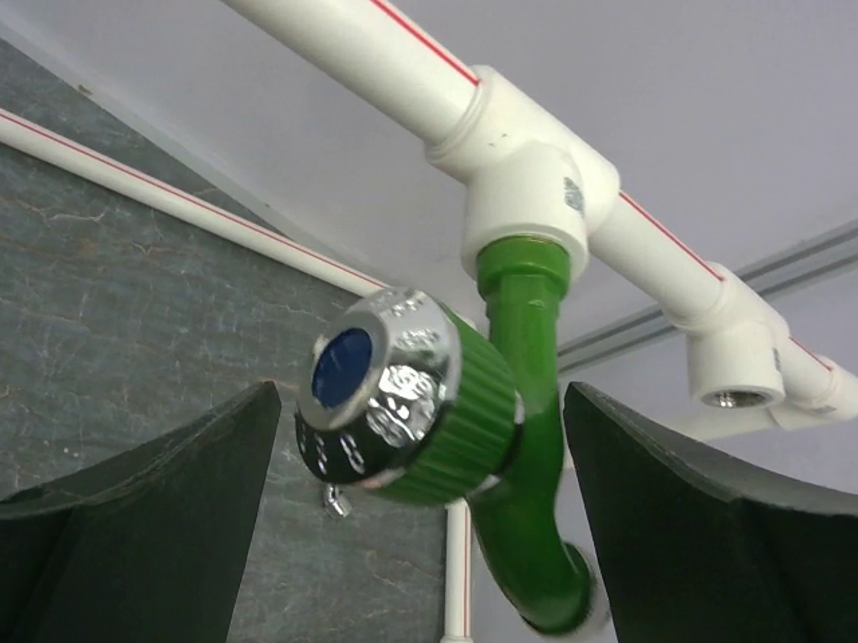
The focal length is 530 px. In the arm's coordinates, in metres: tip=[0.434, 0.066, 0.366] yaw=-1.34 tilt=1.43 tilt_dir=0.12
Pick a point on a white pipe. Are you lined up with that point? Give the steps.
White pipe: pixel (362, 40)
Going straight down, the gripper lands at: (129, 538)
Error right in the image ≈ -0.049 m (measured parallel to the ground, though from here the point appears right of the landing spot)
Error up in the image ≈ 0.073 m
Image right, in the arm's axes = (cos(yaw), sin(yaw)) = (cos(-1.34), sin(-1.34)) = (0.229, -0.973)
Image up, in the arm's axes = (-sin(yaw), cos(yaw)) = (0.973, 0.229)
Move = error right × image right + error up × image up = -0.049 × (0.229, -0.973) + 0.073 × (0.973, 0.229) = (0.060, 0.064) m
New position = tip + move = (0.434, 0.066) + (0.060, 0.064) = (0.494, 0.130) m
Distance to move = √(0.060² + 0.064²) = 0.088 m
Lined up (within 0.02 m)? 0.088 ≥ 0.02, so no
